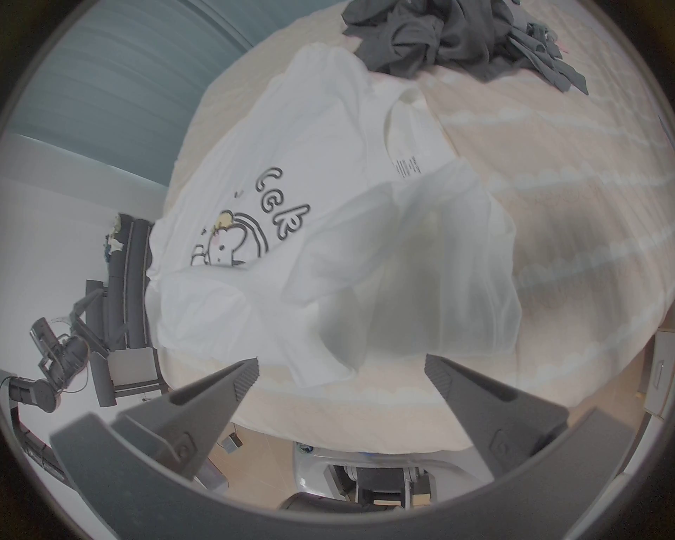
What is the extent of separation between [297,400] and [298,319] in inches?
3.49

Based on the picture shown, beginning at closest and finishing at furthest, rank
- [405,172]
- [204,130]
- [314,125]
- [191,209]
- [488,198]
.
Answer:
[488,198], [405,172], [314,125], [191,209], [204,130]

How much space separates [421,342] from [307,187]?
0.576 feet

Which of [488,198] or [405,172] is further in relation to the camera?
[405,172]

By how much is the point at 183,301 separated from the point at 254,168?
23.9 cm

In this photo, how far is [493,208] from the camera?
10.5 cm

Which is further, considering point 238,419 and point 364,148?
point 238,419

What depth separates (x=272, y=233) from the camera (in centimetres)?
19.3

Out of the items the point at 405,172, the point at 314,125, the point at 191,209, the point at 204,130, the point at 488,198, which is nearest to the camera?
the point at 488,198

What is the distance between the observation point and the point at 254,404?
17.9cm

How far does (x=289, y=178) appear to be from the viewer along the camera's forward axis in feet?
0.618

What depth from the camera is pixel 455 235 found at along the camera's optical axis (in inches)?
4.28

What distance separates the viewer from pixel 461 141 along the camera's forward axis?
121 mm

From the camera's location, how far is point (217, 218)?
24.0 centimetres

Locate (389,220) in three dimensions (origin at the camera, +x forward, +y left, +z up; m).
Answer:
(0.128, -0.038, 0.037)

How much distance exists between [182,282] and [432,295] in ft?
1.178

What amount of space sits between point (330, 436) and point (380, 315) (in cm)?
14.1

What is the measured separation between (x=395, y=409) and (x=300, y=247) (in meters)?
0.158

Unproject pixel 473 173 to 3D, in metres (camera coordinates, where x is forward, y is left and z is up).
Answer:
(0.116, -0.112, 0.079)

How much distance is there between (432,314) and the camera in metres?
0.113

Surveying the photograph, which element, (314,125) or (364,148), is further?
(314,125)

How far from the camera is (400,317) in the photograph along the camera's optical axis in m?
0.120

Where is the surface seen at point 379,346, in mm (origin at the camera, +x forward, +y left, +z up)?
(125, -31, -55)
